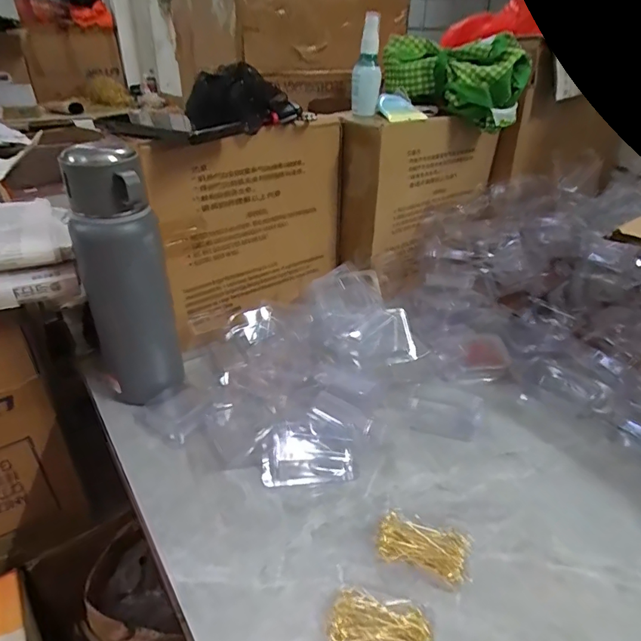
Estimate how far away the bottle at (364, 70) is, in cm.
60.3
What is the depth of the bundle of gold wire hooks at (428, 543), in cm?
36.8
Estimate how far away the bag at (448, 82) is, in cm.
66.5
